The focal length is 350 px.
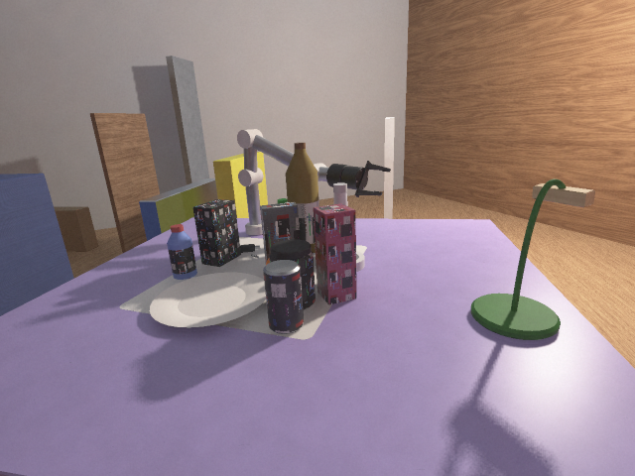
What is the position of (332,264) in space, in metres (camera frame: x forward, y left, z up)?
(0.711, -0.031, -0.053)

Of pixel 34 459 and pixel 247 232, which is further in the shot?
pixel 247 232

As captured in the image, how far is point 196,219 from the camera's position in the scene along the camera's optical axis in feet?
3.09

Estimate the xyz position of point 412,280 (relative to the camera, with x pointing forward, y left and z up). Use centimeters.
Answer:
(83.1, -22.2, -9.9)

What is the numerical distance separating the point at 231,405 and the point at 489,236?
92.0 centimetres

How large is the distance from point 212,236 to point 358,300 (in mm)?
432

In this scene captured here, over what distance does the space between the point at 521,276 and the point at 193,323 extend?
0.60m

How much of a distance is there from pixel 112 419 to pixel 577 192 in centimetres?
77.8

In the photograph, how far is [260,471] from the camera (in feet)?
1.29

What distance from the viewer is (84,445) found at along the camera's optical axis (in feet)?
1.43

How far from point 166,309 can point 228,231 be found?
0.31 metres

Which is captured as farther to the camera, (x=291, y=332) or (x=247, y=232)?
(x=247, y=232)

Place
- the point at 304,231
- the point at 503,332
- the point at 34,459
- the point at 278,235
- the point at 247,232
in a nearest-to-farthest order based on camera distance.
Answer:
the point at 34,459, the point at 503,332, the point at 278,235, the point at 304,231, the point at 247,232

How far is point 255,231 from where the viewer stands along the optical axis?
3.948 ft

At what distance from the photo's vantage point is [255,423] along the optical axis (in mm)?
455

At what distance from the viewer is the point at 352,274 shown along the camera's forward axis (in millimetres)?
735

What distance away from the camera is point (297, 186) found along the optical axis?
93.4 cm

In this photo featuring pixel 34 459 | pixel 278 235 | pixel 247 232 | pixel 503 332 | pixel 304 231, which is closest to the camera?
pixel 34 459

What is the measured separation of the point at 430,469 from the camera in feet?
1.26

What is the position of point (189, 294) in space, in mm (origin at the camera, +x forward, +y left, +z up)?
(806, 292, -127)

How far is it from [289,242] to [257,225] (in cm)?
49.9

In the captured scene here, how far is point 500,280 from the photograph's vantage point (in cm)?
80.9
